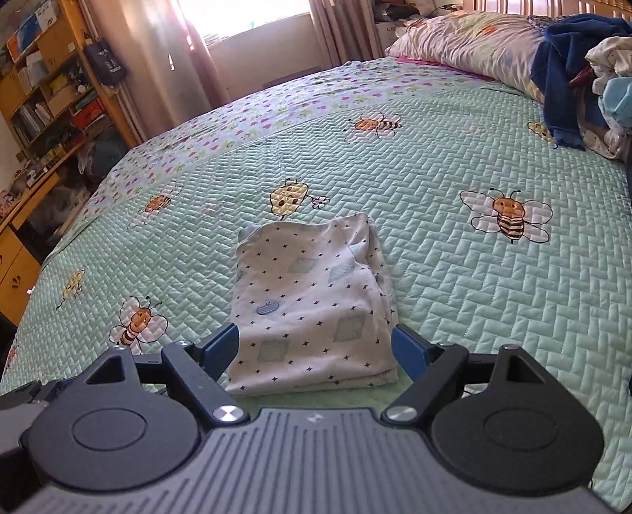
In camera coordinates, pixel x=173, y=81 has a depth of 67.4in.
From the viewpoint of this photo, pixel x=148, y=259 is 20.1in away.
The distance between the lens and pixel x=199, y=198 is 24.6in.
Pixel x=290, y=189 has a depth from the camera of 21.2in.
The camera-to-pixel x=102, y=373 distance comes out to 2.5in.
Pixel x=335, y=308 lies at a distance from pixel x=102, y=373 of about 9.7in.
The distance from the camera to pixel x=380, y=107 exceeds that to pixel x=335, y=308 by 17.4in.
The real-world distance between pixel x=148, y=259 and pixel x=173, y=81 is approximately 75.4in.
